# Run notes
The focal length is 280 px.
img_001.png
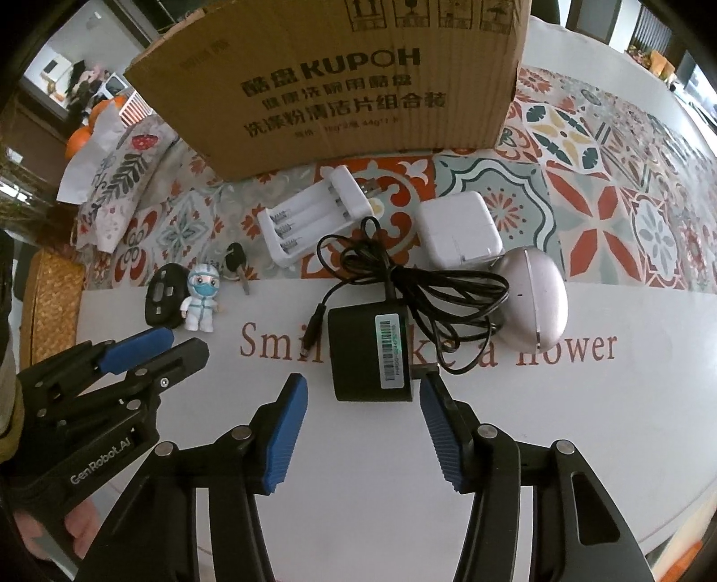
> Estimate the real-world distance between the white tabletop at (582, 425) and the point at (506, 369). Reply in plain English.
approx 7.8 cm
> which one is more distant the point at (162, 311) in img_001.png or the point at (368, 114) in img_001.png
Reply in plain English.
That would be the point at (162, 311) in img_001.png.
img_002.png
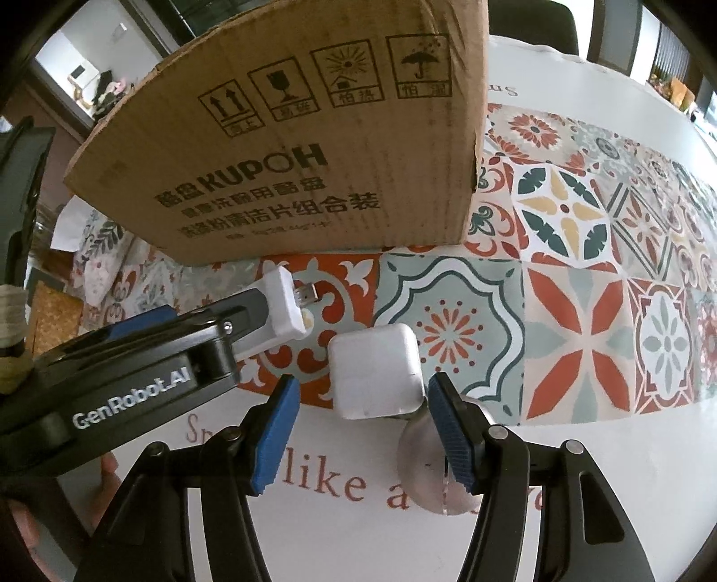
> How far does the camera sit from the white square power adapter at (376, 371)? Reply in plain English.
About 12.6 cm.
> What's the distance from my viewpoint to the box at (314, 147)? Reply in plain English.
I'd estimate 9.1 cm.
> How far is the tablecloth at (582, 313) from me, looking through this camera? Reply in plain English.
Roughly 13.4 cm from the viewpoint.
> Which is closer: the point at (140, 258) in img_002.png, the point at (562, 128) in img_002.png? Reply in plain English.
The point at (562, 128) in img_002.png is in front.
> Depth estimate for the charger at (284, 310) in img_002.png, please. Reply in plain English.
Around 16.1 cm.
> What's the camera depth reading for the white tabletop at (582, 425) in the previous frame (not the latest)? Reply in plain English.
Roughly 13.2 cm from the viewpoint.
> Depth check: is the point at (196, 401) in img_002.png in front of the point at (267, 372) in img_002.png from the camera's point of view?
yes
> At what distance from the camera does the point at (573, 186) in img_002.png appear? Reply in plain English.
Roughly 15.8 cm.
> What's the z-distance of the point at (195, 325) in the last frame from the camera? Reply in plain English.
About 6.6 cm.
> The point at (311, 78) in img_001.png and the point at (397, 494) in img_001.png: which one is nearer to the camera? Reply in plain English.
The point at (311, 78) in img_001.png is closer.
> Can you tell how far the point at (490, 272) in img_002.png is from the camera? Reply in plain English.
Estimated at 15.6 cm.
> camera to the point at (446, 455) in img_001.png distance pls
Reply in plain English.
Roughly 7.3 cm from the viewpoint.
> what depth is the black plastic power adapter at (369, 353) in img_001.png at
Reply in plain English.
About 13.7 cm from the camera.
